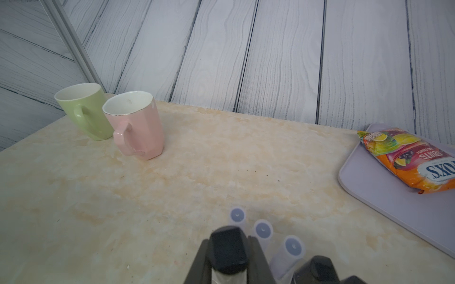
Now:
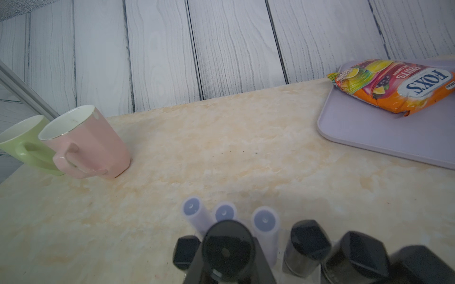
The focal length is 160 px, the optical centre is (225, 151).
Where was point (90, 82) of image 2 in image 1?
[140, 64]
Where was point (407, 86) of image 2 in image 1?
[427, 167]
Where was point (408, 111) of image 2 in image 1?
[422, 190]
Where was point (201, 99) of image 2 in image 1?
[234, 110]
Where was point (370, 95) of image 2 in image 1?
[392, 163]
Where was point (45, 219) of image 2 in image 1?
[80, 177]
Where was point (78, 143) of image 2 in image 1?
[133, 125]
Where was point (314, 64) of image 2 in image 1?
[346, 115]
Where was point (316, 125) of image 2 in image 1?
[337, 173]
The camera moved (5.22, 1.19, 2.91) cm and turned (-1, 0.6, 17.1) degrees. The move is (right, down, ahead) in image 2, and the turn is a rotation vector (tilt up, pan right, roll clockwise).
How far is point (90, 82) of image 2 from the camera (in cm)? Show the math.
Match in image 1: (140, 64)
Lens distortion: small, but non-square pixels can throw off triangulation
Estimated depth ≈ 43.5 cm
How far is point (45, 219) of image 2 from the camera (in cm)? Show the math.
Match in image 1: (80, 177)
Lens distortion: small, but non-square pixels can throw off triangulation
Estimated depth ≈ 26.6 cm
